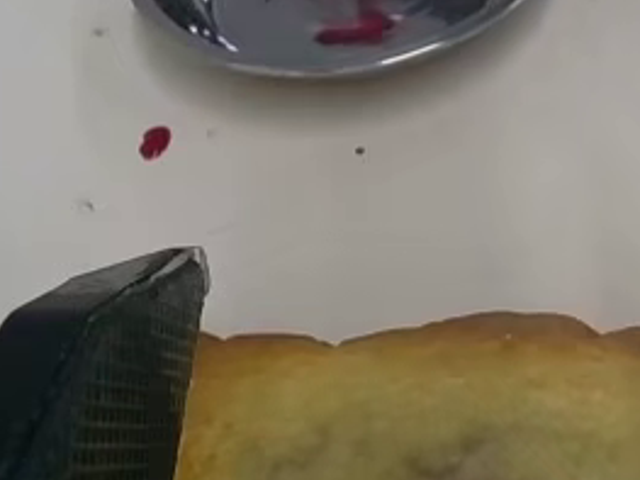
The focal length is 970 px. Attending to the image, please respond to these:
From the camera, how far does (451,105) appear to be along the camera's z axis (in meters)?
0.267

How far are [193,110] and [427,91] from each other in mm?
69

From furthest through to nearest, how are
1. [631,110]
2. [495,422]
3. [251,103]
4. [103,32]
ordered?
[103,32] → [251,103] → [631,110] → [495,422]

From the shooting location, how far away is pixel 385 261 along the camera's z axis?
23.9cm

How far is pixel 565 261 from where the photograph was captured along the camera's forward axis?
226 mm

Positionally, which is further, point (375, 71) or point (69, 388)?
point (375, 71)

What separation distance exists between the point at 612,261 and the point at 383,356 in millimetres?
62

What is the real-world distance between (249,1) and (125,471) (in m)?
0.246

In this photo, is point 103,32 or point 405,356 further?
point 103,32

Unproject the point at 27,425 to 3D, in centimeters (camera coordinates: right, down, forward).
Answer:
(-1.9, 1.2, 6.8)

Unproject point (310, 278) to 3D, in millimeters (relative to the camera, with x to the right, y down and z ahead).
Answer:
(-2, 10, 241)

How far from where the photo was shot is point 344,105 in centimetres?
27.7

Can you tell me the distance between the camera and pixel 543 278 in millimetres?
224

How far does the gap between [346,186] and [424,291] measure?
42 millimetres

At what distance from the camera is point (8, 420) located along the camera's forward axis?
6.8 centimetres

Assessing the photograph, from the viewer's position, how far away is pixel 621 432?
0.178m

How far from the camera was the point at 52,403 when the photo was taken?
0.070 m

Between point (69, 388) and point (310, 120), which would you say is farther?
point (310, 120)

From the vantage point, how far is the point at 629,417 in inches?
7.07

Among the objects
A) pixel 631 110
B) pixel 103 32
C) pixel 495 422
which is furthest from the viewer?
pixel 103 32

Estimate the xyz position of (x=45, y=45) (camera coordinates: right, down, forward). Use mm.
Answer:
(-88, -63, 325)

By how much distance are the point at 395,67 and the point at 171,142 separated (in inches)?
2.73
